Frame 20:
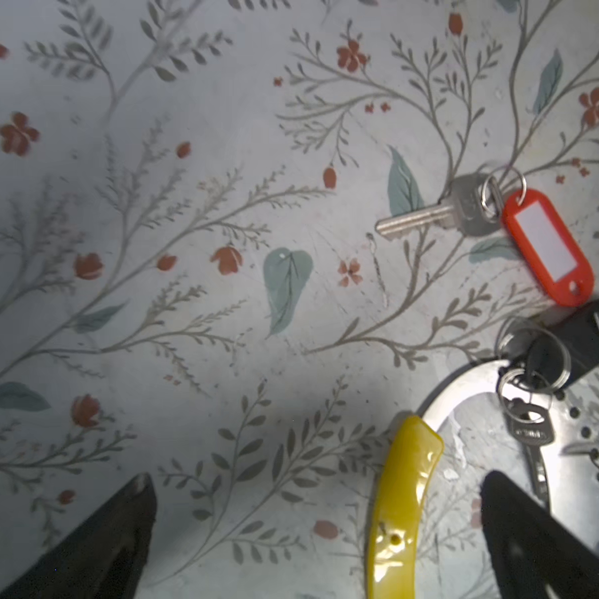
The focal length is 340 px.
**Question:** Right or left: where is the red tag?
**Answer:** right

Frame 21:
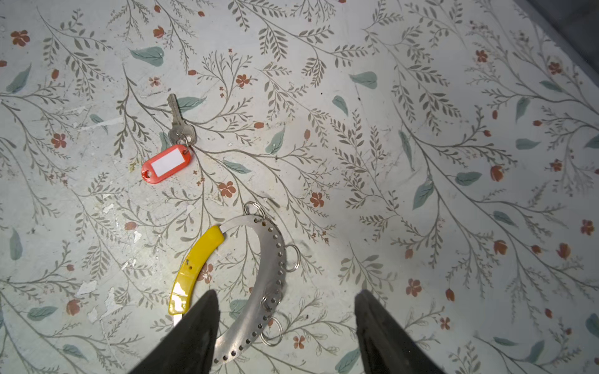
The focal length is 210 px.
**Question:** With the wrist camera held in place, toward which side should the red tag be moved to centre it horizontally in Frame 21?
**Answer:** right

